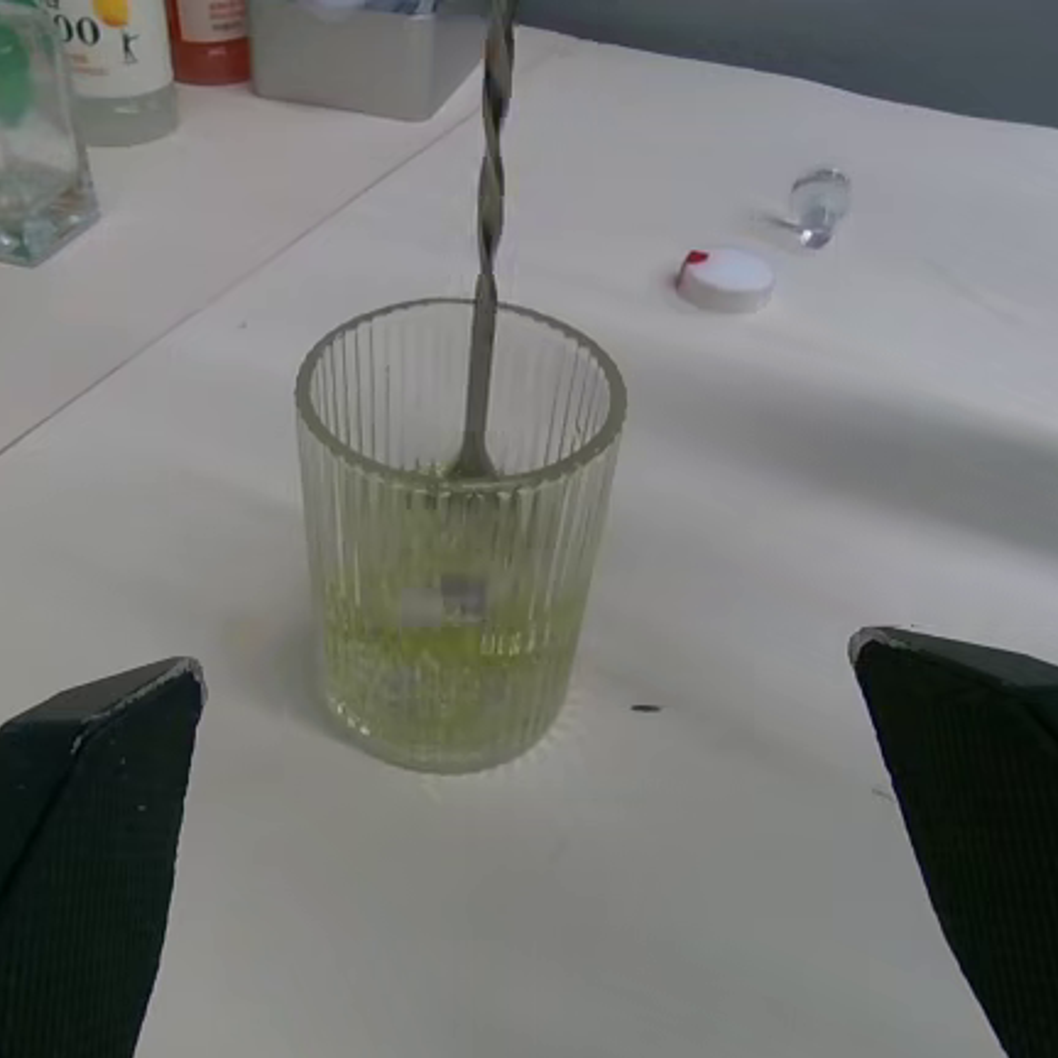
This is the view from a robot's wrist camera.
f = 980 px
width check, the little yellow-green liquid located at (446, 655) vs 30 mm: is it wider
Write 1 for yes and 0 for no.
1
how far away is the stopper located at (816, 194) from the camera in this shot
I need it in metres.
Estimated at 0.441 m.
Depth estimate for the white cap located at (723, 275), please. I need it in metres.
0.402 m.
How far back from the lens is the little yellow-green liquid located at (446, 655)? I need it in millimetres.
It's roughly 225 mm from the lens.
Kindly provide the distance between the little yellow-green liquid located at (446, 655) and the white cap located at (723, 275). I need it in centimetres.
Somewhere around 25.7 cm.
